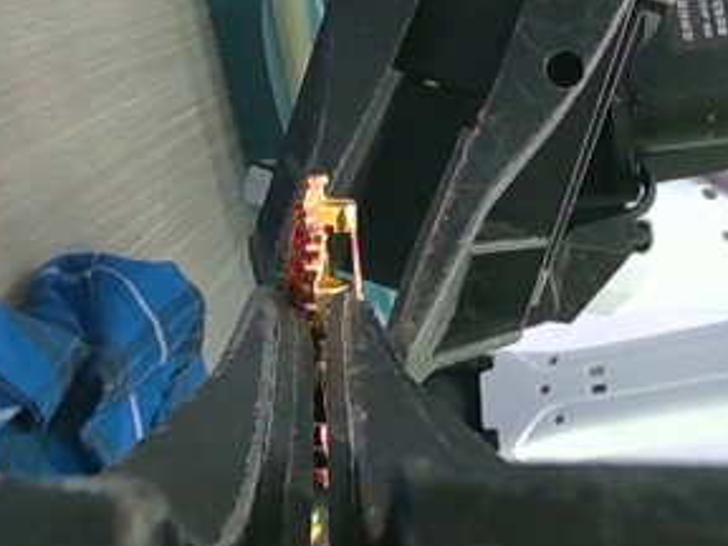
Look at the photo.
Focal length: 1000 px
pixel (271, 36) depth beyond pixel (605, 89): 41.1 cm.
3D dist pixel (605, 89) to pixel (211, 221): 40.4 cm.
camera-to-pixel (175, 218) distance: 56.2 cm.
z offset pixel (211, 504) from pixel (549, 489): 3.9 cm.
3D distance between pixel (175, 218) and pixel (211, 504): 50.0 cm.
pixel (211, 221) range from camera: 60.4 cm.
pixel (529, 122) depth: 19.8 cm.
